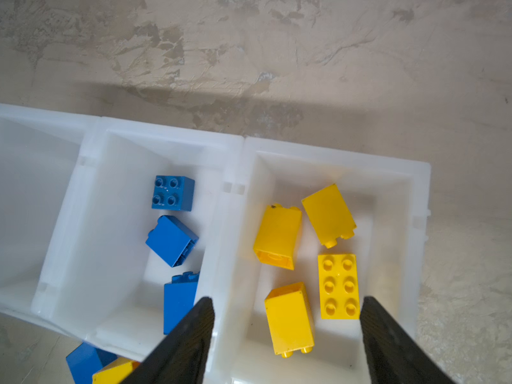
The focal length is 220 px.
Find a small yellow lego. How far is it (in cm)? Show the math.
Pixel: (287, 306)
Endpoints: (268, 325), (311, 316)
Apparent span = √((311 − 268)² + (325 − 316)²) = 44 px
Real span ≈ 3.4 cm
Distance = focal length × real span ÷ apparent span = 220 × 3.4 ÷ 44 = 17.0 cm
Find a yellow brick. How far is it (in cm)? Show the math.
Pixel: (339, 290)
Endpoints: (319, 287), (357, 286)
Apparent span = √((357 − 319)² + (287 − 286)²) = 38 px
Real span ≈ 3.1 cm
Distance = focal length × real span ÷ apparent span = 220 × 3.1 ÷ 38 = 17.9 cm
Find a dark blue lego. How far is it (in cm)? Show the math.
Pixel: (174, 188)
Endpoints: (171, 209), (174, 176)
Apparent span = √((174 − 171)² + (209 − 176)²) = 33 px
Real span ≈ 3.1 cm
Distance = focal length × real span ÷ apparent span = 220 × 3.1 ÷ 33 = 20.7 cm
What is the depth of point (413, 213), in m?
0.13
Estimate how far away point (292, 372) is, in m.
0.17
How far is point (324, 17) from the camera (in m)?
0.25
